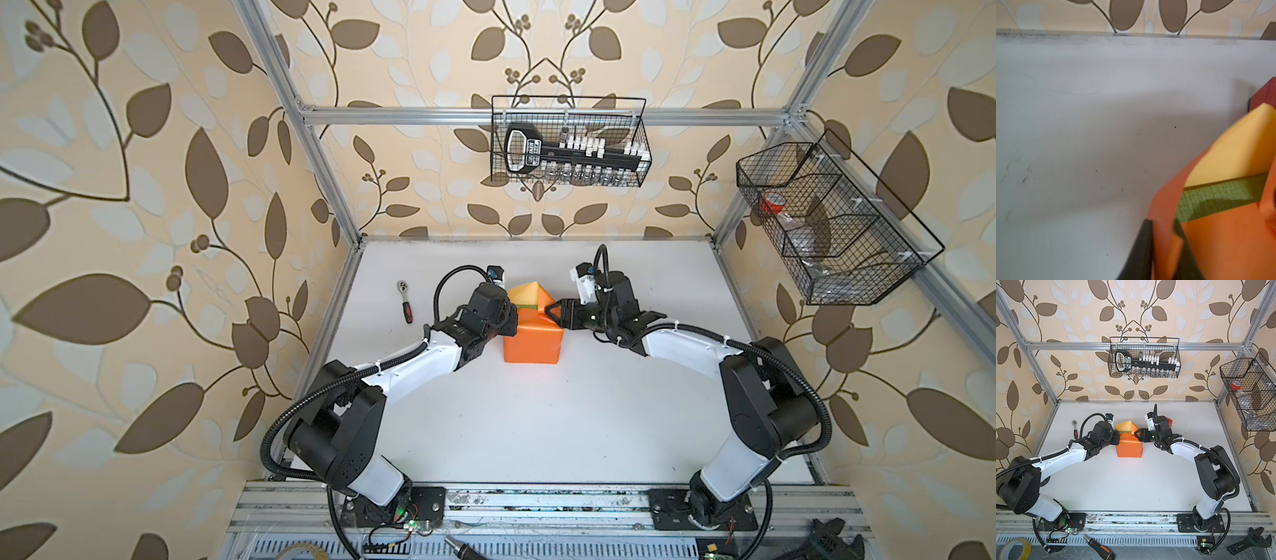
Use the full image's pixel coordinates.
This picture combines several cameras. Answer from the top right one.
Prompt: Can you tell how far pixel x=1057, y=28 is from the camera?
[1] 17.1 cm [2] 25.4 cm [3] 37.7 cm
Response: [3] 37.7 cm

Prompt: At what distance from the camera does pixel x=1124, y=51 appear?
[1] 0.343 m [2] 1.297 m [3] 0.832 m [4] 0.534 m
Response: [1] 0.343 m

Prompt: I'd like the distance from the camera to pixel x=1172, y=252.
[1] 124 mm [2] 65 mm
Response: [2] 65 mm

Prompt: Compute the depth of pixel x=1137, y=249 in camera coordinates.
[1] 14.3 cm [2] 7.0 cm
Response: [2] 7.0 cm

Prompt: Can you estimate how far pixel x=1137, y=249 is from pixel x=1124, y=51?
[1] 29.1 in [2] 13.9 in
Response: [2] 13.9 in

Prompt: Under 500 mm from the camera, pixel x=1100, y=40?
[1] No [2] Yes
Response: [2] Yes

